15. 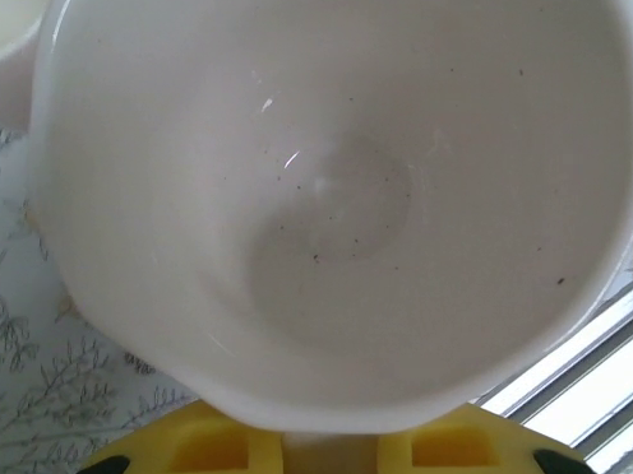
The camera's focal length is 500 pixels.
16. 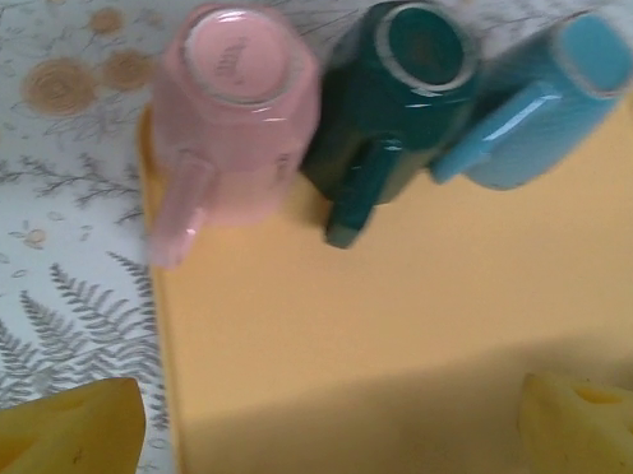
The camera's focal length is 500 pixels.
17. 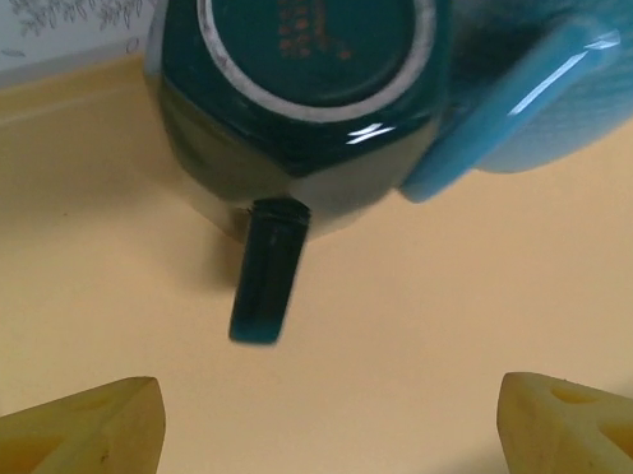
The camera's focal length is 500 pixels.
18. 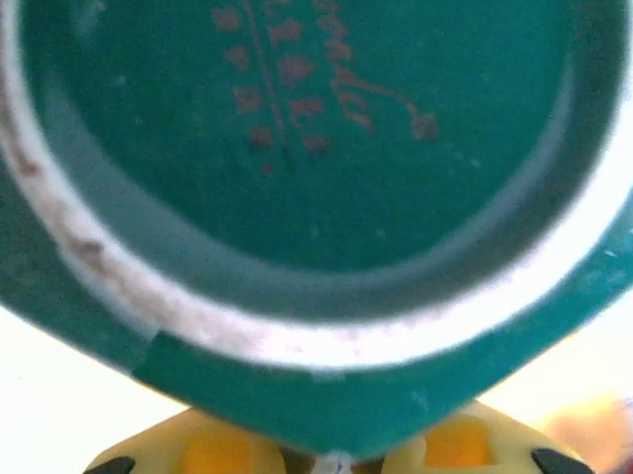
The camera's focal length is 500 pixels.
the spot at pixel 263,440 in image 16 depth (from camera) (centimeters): 27
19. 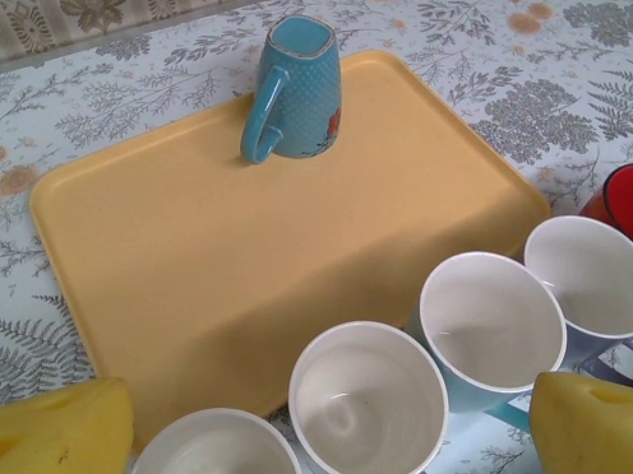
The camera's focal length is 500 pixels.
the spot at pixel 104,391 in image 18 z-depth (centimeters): 31
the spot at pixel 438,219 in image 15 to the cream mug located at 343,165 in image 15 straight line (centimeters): 3
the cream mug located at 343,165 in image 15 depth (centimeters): 13
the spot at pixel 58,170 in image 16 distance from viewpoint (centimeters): 28
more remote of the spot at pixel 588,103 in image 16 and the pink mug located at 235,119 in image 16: spot at pixel 588,103 in image 16
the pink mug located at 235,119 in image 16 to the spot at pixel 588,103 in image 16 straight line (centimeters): 18
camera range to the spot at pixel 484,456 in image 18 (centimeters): 7
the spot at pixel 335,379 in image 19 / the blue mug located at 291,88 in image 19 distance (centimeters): 22
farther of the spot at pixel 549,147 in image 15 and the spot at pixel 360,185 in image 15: spot at pixel 360,185 in image 15
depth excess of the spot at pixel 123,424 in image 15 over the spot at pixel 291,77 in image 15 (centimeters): 12
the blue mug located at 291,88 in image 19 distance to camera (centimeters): 39
